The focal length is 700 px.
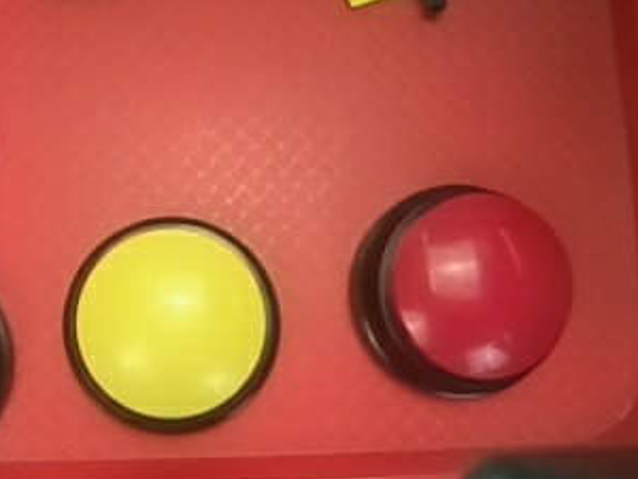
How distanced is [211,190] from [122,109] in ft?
0.173

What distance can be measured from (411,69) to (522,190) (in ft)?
0.237

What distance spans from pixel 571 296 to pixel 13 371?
0.231 metres

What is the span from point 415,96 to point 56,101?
0.158 meters

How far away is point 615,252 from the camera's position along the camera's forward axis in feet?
1.093

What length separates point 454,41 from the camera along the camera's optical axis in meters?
0.334

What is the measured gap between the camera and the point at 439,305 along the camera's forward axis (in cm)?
28.2

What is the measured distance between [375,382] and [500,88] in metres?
0.143

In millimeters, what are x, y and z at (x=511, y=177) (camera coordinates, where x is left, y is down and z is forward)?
(-84, -27, 328)

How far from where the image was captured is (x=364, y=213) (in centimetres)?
31.3

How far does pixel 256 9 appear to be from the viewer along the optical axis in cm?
32.0

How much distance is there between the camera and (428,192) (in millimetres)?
305

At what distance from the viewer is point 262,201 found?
30.5 cm

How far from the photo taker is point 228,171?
30.5 cm

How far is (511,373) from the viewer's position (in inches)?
11.41

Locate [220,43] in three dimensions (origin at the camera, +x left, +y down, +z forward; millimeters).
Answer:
(43, -86, 315)

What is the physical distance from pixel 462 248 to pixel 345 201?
5.6cm

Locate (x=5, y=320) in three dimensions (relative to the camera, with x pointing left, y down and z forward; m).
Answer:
(0.129, 0.032, 0.275)
